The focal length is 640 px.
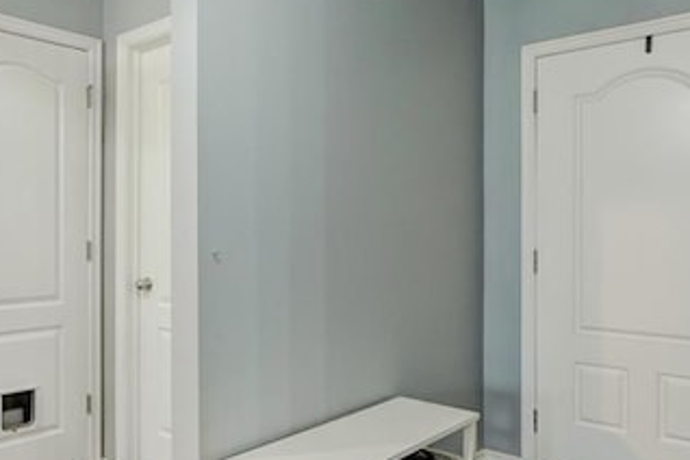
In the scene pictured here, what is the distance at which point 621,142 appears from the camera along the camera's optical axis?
3188 mm

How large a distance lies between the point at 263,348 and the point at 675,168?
206cm

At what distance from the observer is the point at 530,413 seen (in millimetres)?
3413

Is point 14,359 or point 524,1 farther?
point 524,1

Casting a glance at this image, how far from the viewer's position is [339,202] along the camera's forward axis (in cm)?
247

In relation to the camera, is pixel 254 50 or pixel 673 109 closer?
pixel 254 50

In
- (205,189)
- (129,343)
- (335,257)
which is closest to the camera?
(205,189)

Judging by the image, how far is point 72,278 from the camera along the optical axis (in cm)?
293

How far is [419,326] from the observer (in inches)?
117

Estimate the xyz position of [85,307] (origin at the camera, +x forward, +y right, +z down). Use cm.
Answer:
(299, -129, 38)

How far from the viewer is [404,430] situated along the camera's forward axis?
2302 millimetres

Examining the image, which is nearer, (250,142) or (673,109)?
(250,142)

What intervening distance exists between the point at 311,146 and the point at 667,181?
5.59 feet

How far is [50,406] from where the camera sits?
285cm

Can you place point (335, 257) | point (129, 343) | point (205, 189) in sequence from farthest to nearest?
point (129, 343) > point (335, 257) > point (205, 189)

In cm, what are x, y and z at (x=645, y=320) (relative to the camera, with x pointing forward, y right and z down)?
(314, 132, 41)

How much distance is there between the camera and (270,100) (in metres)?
2.15

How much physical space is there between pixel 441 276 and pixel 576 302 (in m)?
0.68

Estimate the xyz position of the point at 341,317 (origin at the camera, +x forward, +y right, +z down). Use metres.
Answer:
(2.48, -0.03, 0.34)

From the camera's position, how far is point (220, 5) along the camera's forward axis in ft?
6.42

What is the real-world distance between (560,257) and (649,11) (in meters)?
1.18

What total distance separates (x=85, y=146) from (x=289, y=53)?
1324 millimetres

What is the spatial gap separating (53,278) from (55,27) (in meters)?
1.20
